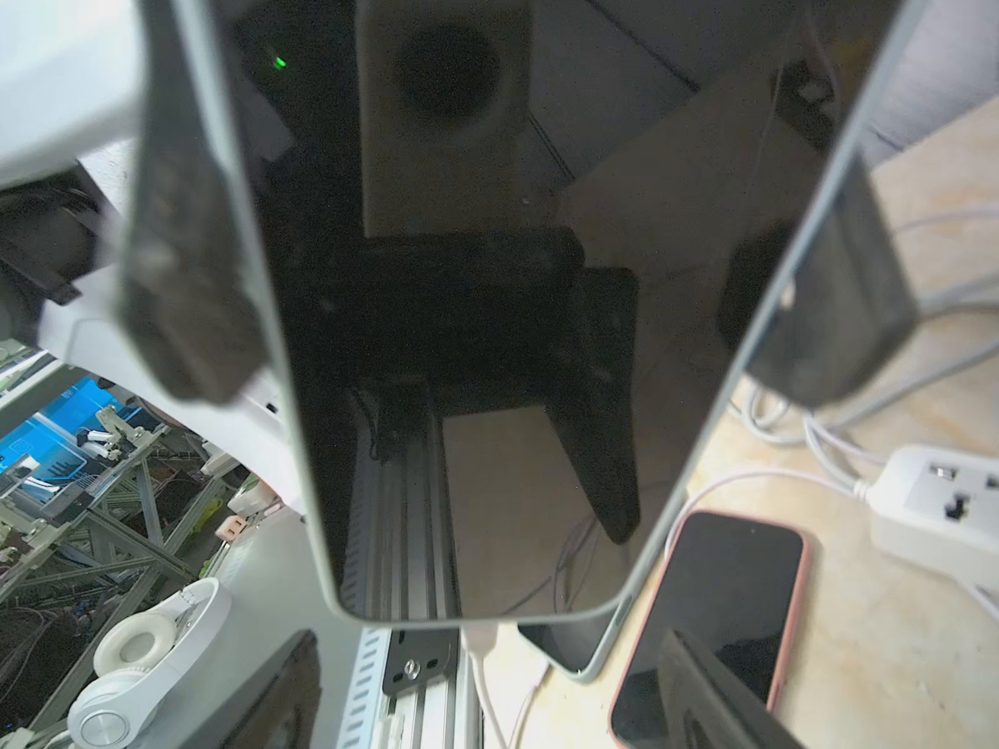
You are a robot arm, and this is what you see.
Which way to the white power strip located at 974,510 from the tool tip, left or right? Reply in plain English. Measured against the claw, the white power strip located at 974,510 lies right.
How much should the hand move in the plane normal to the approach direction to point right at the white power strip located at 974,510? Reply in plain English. To line the gripper up with the white power strip located at 974,510 in its own frame, it should move 8.6 inches to the right and 1.8 inches down.
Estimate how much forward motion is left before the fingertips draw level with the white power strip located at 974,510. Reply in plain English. Along the tool axis, the white power strip located at 974,510 sits beyond the tool tip by 3.5 inches.
